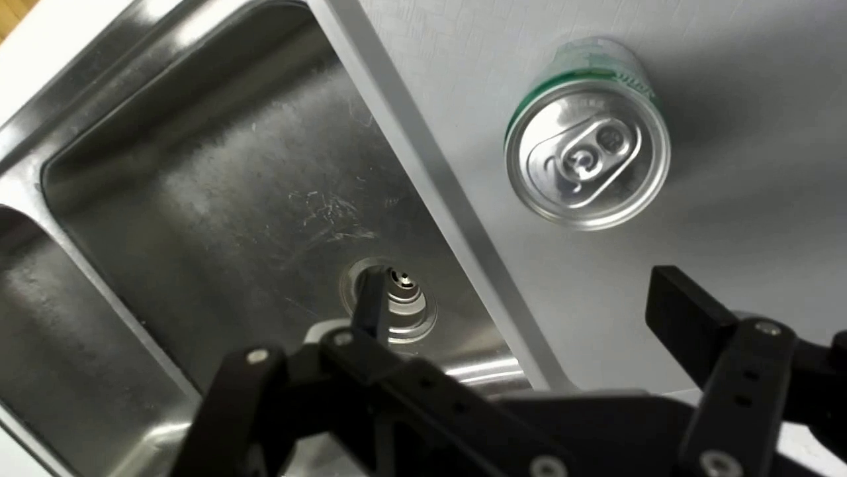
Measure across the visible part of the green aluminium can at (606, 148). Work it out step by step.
True size ≈ 5.5 cm
Edges: (528, 93), (660, 187)
Apparent size = √((660 - 528)² + (187 - 93)²) = 162 px
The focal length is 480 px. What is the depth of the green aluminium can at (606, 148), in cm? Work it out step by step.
Distance = focal length · true size / apparent size = 480 · 5.5 / 162 = 16.3 cm
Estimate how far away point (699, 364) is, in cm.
13.1
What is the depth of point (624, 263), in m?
0.291
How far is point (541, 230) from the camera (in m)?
0.296
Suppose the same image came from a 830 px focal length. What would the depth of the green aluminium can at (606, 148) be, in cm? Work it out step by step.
Distance = focal length · true size / apparent size = 830 · 5.5 / 162 = 28.2 cm
